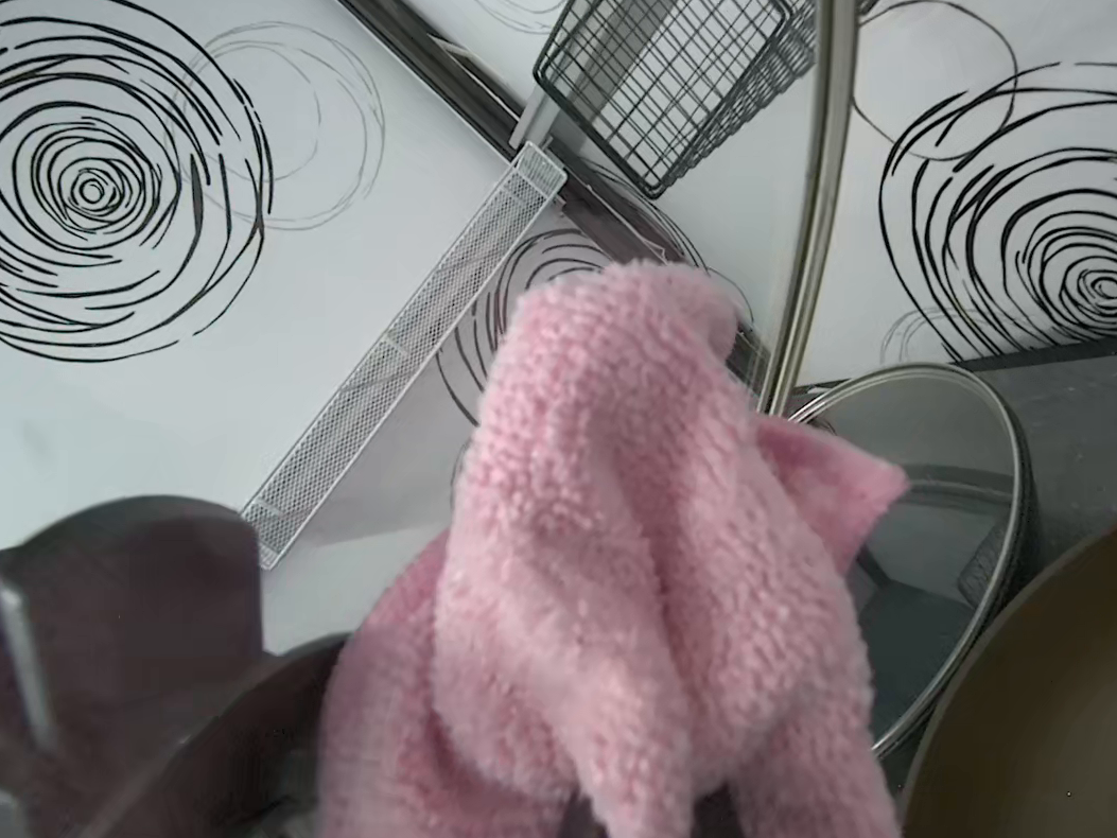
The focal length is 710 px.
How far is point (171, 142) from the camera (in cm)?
69.1
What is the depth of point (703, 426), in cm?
9.0
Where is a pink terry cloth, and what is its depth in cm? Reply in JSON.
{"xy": [615, 642], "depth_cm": 7.9}
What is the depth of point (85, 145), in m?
0.666
